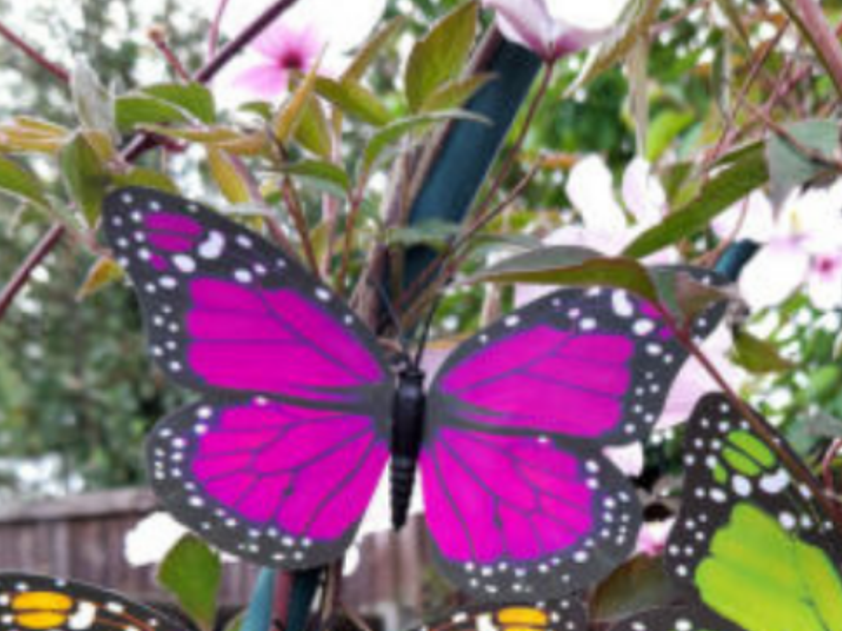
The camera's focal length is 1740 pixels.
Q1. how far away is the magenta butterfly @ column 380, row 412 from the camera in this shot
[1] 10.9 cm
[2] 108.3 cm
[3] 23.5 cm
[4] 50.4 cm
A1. [4] 50.4 cm

